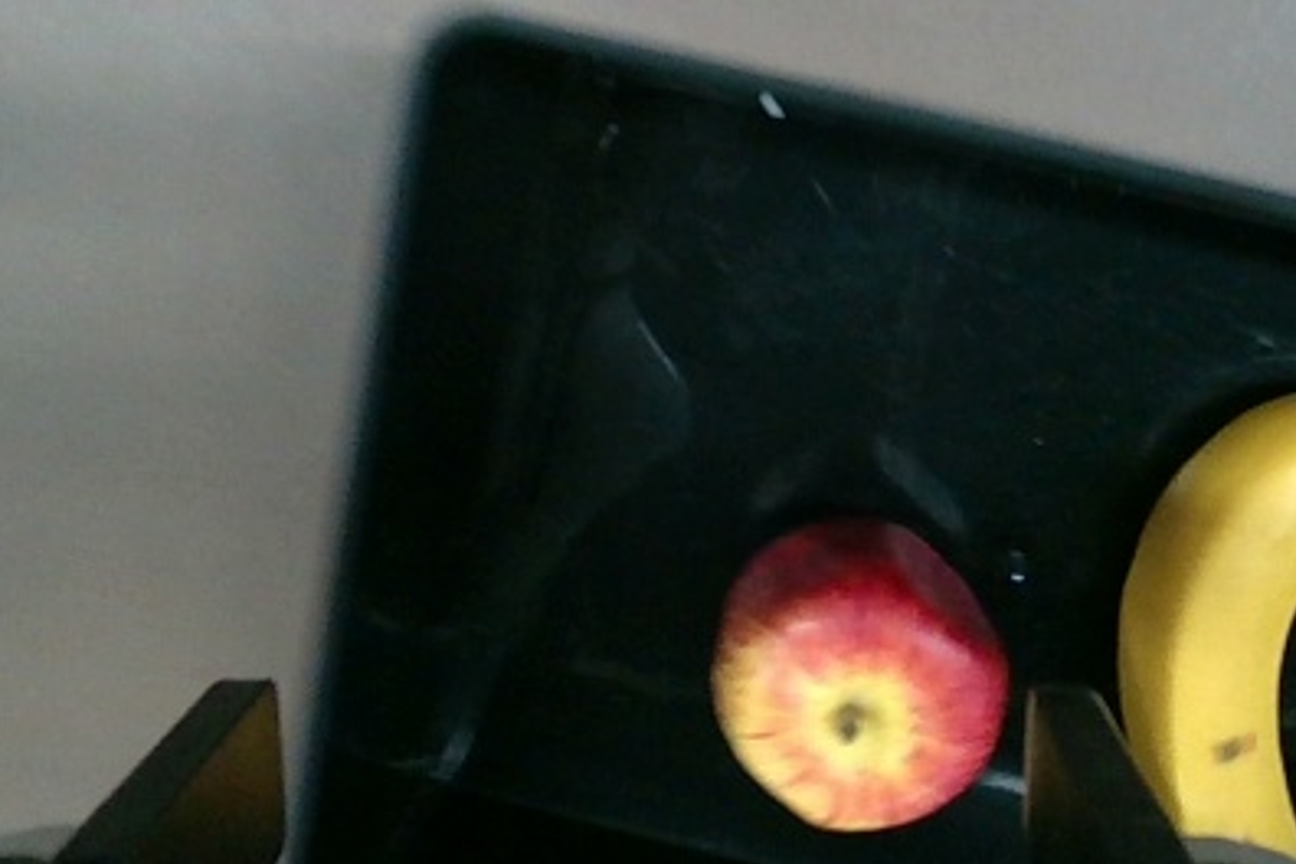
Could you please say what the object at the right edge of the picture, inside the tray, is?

A banana

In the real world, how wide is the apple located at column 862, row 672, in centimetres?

about 7.5 cm

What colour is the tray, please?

Black

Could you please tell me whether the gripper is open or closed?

The gripper is open.

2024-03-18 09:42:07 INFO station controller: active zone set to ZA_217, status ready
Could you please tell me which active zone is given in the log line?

ZA_217

